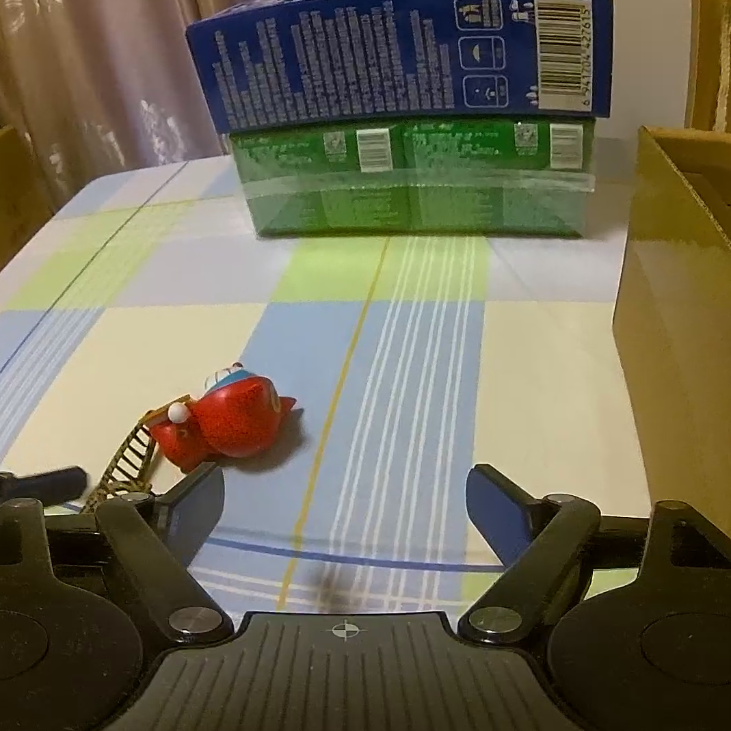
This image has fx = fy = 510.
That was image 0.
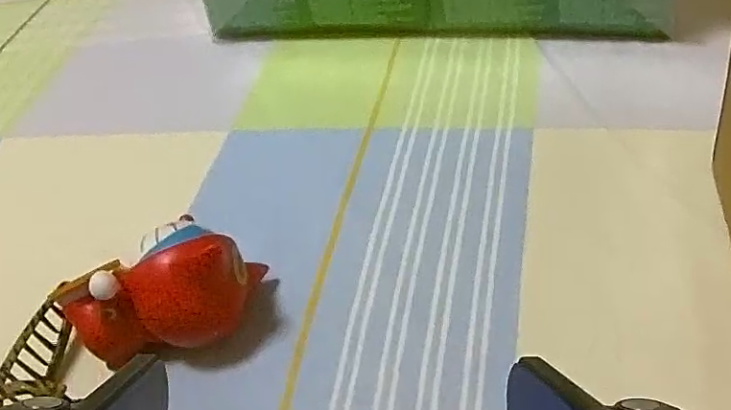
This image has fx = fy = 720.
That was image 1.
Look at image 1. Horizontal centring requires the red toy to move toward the right.
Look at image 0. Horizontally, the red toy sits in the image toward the left.
